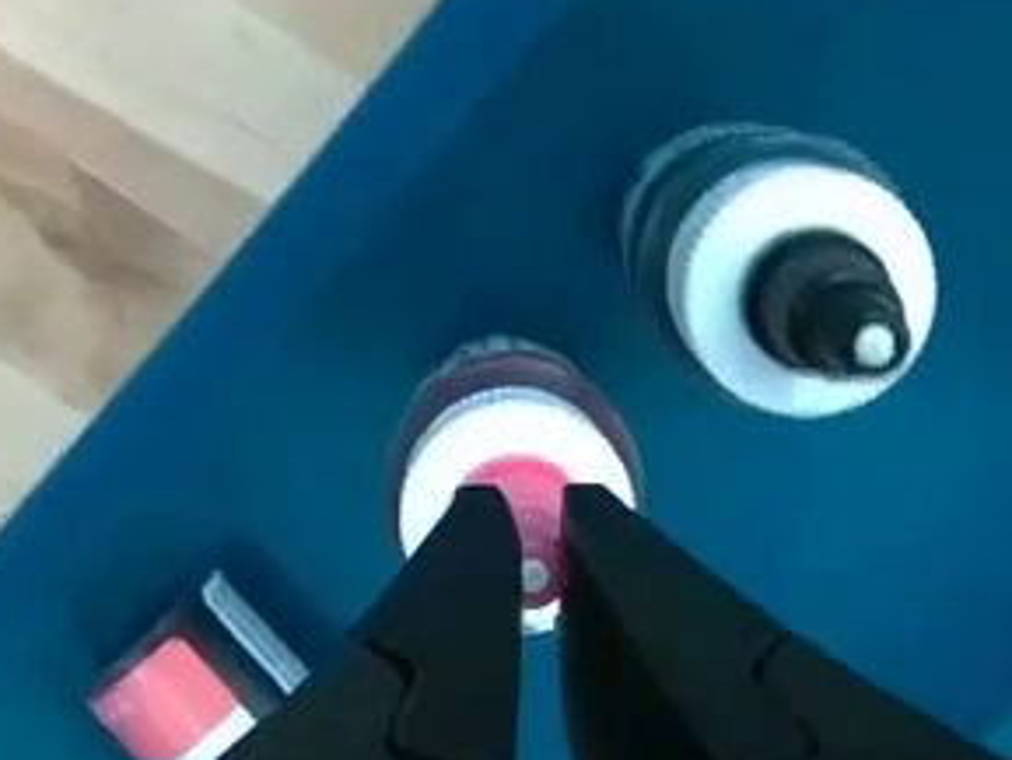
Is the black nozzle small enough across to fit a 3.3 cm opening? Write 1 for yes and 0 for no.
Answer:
1
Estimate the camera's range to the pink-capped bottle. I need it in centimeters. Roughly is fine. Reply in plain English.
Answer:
The distance between the lens and the pink-capped bottle is 12 cm.
